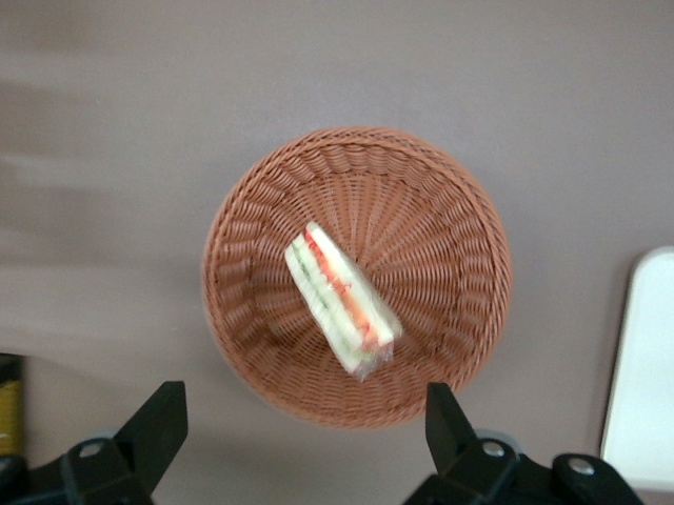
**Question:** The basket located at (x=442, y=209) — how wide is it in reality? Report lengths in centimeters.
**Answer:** 29 cm

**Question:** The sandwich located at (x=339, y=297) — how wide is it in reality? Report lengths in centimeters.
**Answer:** 6 cm

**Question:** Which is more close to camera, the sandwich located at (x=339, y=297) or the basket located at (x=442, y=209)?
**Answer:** the sandwich

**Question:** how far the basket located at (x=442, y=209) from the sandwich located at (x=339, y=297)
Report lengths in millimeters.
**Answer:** 146 mm

